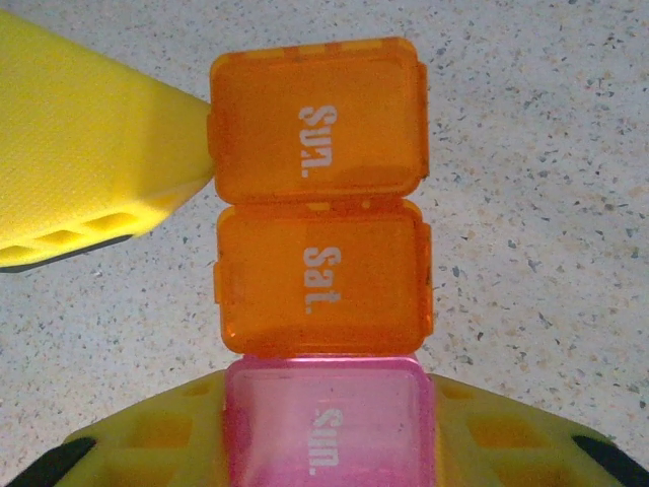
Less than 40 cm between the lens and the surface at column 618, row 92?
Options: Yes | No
Yes
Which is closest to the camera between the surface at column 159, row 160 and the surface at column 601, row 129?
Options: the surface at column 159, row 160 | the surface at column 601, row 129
the surface at column 159, row 160
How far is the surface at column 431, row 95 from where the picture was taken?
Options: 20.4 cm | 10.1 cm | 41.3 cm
20.4 cm
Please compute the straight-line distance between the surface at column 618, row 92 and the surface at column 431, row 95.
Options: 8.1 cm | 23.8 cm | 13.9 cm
8.1 cm
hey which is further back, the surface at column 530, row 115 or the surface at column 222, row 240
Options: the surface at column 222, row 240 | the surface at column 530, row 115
the surface at column 530, row 115
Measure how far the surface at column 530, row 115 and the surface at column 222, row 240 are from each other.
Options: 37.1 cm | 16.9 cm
16.9 cm
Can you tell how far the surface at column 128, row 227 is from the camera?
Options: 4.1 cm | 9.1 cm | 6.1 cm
9.1 cm
